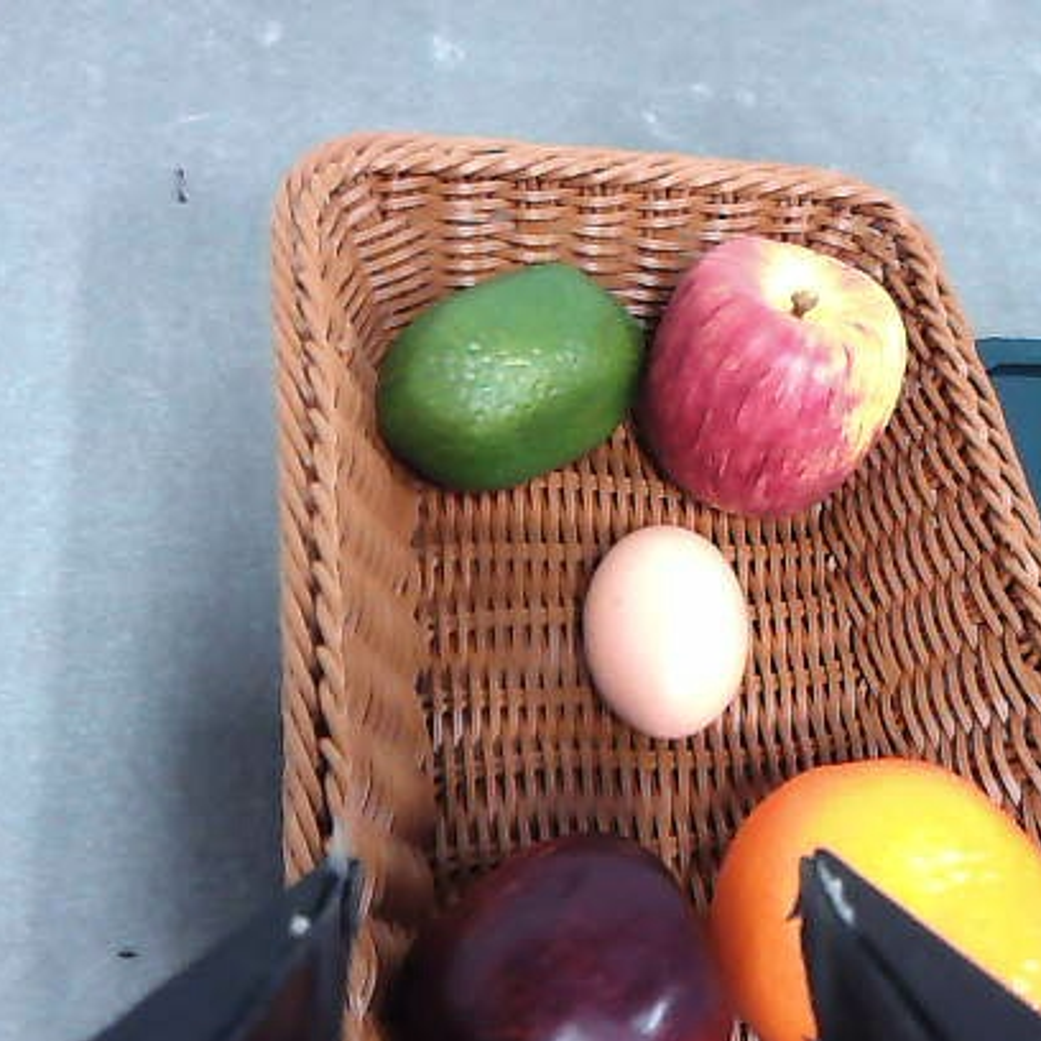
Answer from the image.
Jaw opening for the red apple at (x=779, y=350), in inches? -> 2.7 inches
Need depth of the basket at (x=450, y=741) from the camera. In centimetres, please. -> 30.4 centimetres
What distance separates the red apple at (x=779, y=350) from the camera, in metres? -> 0.301 metres
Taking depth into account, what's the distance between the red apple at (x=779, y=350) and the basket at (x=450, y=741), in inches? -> 5.2 inches
